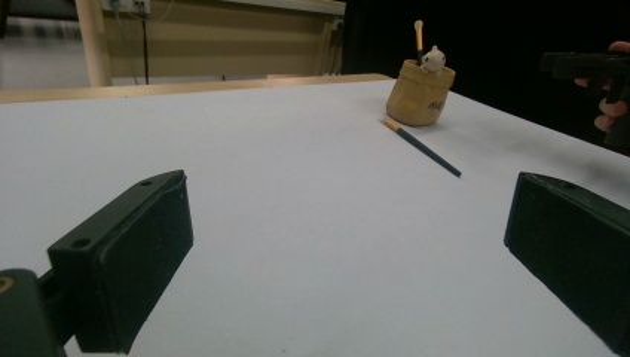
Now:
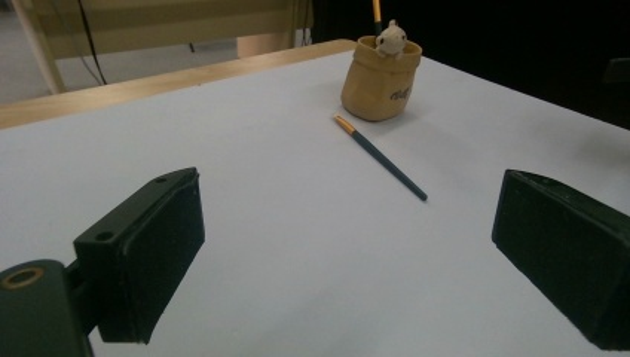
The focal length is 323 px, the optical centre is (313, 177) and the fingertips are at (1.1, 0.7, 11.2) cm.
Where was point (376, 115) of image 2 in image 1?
[416, 120]
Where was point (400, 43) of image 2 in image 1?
[441, 62]
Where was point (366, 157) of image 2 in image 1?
[410, 148]
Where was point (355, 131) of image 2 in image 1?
[400, 128]
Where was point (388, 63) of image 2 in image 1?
[429, 77]
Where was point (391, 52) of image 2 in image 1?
[433, 69]
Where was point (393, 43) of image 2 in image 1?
[435, 62]
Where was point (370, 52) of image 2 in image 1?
[415, 69]
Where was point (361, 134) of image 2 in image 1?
[405, 131]
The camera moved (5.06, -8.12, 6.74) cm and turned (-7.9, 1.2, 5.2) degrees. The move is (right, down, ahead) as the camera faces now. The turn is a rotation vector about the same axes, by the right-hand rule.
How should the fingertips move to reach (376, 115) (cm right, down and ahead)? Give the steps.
Same point in image 1: (416, 120)
Lens distortion: small
Corrected for the turn = (416, 120) rotated by (7.9, -1.2, -5.2) degrees = (404, 64)
Shift in y = 64 - 115 = -51 px
Pixels from centre = 64 - 177 = -113 px
Depth = (focal length * move down - pixels from centre * move ahead) / shift = (323 * (-8.12) - (-113) * 6.74) / (-51) = (-2622.76 - (-761.62)) / (-51) = -1861.14 / (-51) = 36.5 cm
Right of the camera = (x - centre x) * depth / focal length = (376 - 313) * 36.5 / 323 = 7.1 cm
Down from the camera = (y - centre y) * depth / focal length = (115 - 177) * 36.5 / 323 = -7.0 cm
From the fingertips = (right, down, depth) - fingertips = (7.1, -7.0, 36.5) - (1.1, 0.7, 11.2) = (6.0, -7.7, 25.3) cm
Between the fingers? no
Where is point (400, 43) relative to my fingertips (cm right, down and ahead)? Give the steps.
Same point in image 1: (441, 62)
Lens distortion: small
Corrected for the turn = (441, 62) rotated by (7.9, -1.2, -5.2) degrees = (428, -2)
Shift in y = -2 - 43 = -45 px
Pixels from centre = -2 - 177 = -179 px
Depth = (focal length * move down - pixels from centre * move ahead) / shift = (323 * (-8.12) - (-179) * 6.74) / (-45) = (-2622.76 - (-1206.46)) / (-45) = -1416.3 / (-45) = 31.5 cm
Right of the camera = (x - centre x) * depth / focal length = (400 - 313) * 31.5 / 323 = 8.5 cm
Down from the camera = (y - centre y) * depth / focal length = (43 - 177) * 31.5 / 323 = -13.1 cm
From the fingertips = (right, down, depth) - fingertips = (8.5, -13.1, 31.5) - (1.1, 0.7, 11.2) = (7.4, -13.8, 20.3) cm
Between the fingers? no
